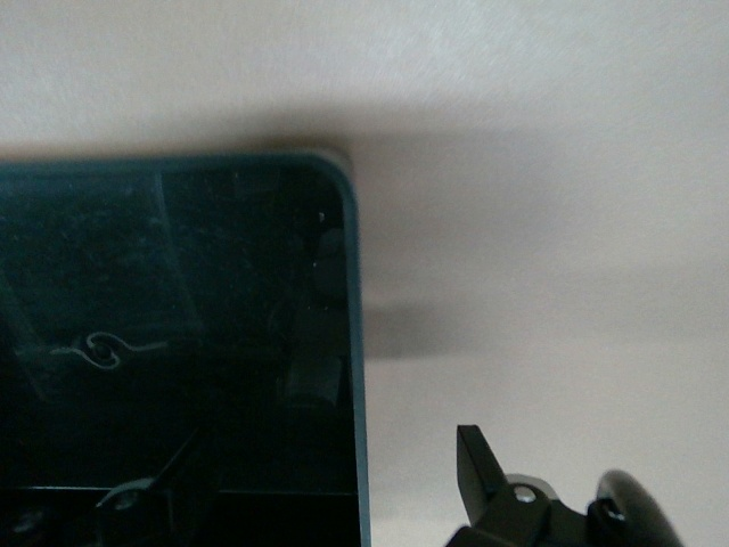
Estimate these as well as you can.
Horizontal and vertical move so the jaws point at the black rectangular open-top plastic box @ column 180, row 291?
[A] 7.2 cm left, then 4.9 cm down
[B] 7.2 cm left, then 4.9 cm up
[C] 7.2 cm right, then 4.9 cm down
[D] 7.2 cm right, then 4.9 cm up
=> B
Along the approach axis only, how far from the fingertips to the black rectangular open-top plastic box @ column 180, row 291?
[A] 8.1 cm
[B] 3.9 cm
=> B
